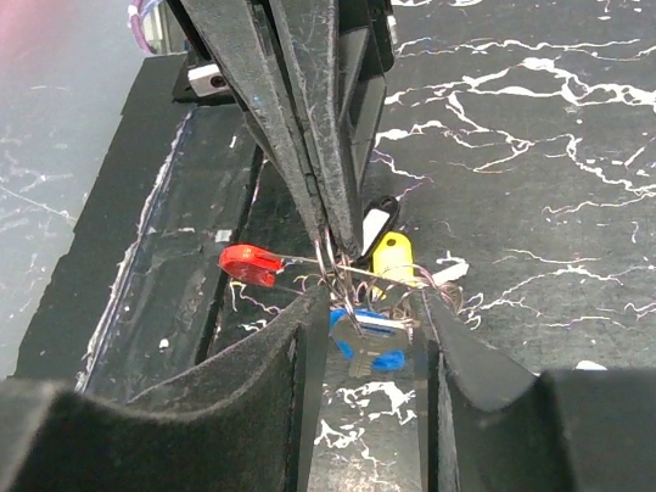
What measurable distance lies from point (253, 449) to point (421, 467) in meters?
0.193

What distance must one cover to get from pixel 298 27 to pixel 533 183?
0.686 ft

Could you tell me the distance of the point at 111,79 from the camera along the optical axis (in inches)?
18.14

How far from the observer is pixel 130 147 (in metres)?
0.411

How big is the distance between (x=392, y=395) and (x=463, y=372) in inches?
7.67

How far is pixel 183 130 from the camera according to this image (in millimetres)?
405

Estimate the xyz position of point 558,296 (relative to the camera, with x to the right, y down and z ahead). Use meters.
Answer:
(0.121, 0.027, 0.266)

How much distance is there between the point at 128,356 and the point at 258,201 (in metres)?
0.121

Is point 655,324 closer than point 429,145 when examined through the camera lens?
Yes

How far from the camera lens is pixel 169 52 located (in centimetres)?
45.7

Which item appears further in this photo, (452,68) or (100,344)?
(452,68)

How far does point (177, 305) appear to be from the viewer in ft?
1.095

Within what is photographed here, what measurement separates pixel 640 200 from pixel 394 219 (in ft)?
0.463

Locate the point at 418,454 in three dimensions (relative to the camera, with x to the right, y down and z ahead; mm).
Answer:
(43, 100, 250)

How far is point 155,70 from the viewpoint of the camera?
45.0 cm

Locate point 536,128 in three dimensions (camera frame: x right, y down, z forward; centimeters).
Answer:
(13.2, -7.5, 32.0)

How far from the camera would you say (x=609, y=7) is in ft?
1.155

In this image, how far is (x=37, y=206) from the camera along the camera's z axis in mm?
408

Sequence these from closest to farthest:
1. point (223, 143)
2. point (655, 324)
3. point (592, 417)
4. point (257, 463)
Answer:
point (592, 417) → point (257, 463) → point (655, 324) → point (223, 143)

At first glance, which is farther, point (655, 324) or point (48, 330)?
point (48, 330)

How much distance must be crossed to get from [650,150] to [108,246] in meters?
0.348

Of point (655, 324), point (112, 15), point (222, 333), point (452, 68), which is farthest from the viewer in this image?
point (112, 15)

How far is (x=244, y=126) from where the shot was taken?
0.395 metres
